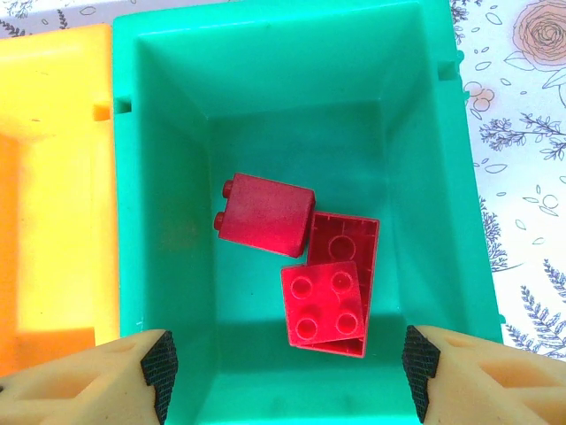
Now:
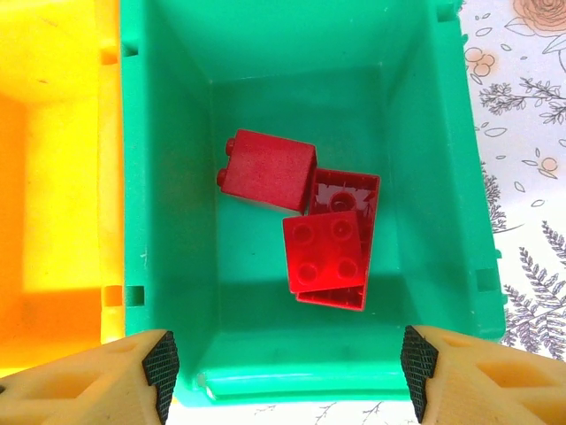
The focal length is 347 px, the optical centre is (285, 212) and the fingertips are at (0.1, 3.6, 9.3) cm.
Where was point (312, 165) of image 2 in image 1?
[311, 211]
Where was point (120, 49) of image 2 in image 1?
[113, 104]
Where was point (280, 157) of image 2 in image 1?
[278, 202]
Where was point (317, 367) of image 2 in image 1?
[319, 419]
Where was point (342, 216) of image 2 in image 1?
[341, 267]
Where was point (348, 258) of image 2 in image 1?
[347, 312]
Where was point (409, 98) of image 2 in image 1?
[410, 143]
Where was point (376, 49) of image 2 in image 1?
[375, 85]
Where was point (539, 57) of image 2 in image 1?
[538, 92]
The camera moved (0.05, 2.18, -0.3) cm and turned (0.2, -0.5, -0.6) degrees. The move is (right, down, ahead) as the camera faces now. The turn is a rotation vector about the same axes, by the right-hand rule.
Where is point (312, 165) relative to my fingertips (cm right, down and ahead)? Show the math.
Same point in image 1: (311, 211)
Lens distortion: small
Corrected for the turn = (311, 211) rotated by (-0.2, 0.5, 0.6) degrees = (314, 212)
Disparity in y = 212 - 165 = 47 px
Pixels from centre = 212 - 212 = 0 px
Depth = (focal length * move down - pixels from centre * move ahead) / disparity = (347 * 2.18 - 0 * (-0.3)) / 47 = (756.46 - 0) / 47 = 756.46 / 47 = 16.1 cm
Right of the camera = (x - centre x) * depth / focal length = (312 - 285) * 16.1 / 347 = 1.3 cm
Down from the camera = (y - centre y) * depth / focal length = (165 - 212) * 16.1 / 347 = -2.2 cm
From the fingertips = (right, down, depth) - fingertips = (1.3, -2.2, 16.1) - (0.1, 3.6, 9.3) = (1.2, -5.8, 6.8) cm
Between the fingers? no
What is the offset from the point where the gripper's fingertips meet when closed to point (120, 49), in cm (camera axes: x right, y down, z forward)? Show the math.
Same point in image 1: (113, 104)
Lens distortion: small
Corrected for the turn = (113, 104) rotated by (-0.2, 0.5, 0.6) degrees = (118, 104)
Disparity in y = 104 - 49 = 55 px
Pixels from centre = 104 - 212 = -108 px
Depth = (focal length * move down - pixels from centre * move ahead) / disparity = (347 * 2.18 - (-108) * (-0.3)) / 55 = (756.46 - 32.4) / 55 = 724.06 / 55 = 13.2 cm
Right of the camera ≈ -6.4 cm
Down from the camera ≈ -6.3 cm
From the fingertips = (right, down, depth) - fingertips = (-6.4, -6.3, 13.2) - (0.1, 3.6, 9.3) = (-6.5, -9.9, 3.9) cm
Between the fingers? no
